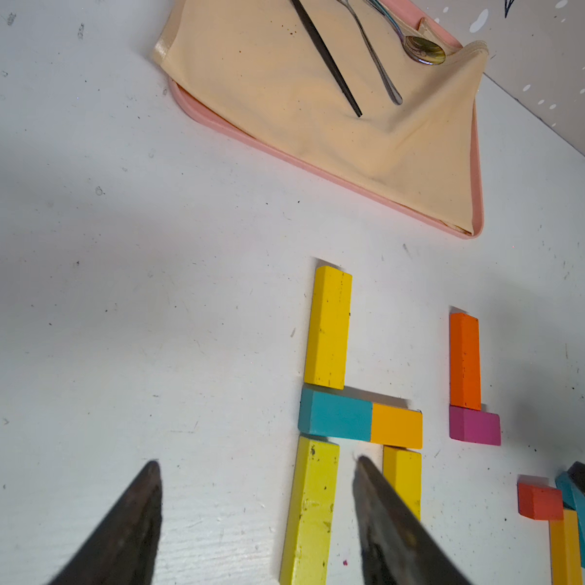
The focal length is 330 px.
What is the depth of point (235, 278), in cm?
24.7
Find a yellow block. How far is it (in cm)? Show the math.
Location: (303, 567)
Opposite edges: (289, 509), (332, 514)
Size in pixels = √((332 − 289)² + (514 − 509)²) = 43 px
Real size ≈ 3.1 cm
Distance from the camera = focal length × real size / size in pixels = 330 × 3.1 / 43 = 23.8 cm
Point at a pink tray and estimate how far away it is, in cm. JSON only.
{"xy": [203, 116], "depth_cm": 24.8}
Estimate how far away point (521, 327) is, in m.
0.415
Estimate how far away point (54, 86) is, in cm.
21.2
